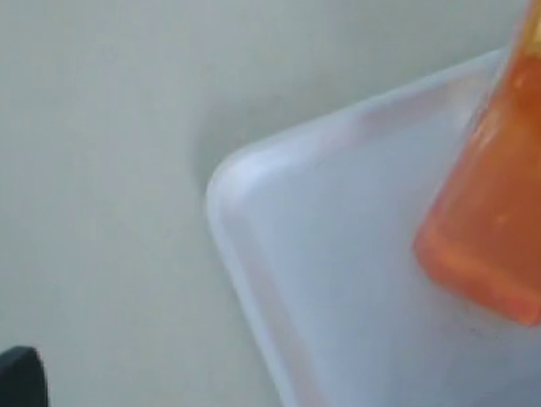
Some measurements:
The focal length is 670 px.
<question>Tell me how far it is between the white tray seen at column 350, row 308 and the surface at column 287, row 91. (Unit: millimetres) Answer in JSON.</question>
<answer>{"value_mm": 116}</answer>
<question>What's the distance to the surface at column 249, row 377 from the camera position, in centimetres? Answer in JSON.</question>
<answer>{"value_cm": 30.6}</answer>
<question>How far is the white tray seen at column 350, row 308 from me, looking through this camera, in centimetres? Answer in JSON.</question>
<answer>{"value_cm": 31.0}</answer>
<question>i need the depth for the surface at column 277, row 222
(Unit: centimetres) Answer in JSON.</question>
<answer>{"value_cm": 32.6}</answer>
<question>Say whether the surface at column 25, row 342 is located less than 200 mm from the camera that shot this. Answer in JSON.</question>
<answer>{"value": false}</answer>
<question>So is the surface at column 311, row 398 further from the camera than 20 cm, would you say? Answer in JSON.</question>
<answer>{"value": true}</answer>
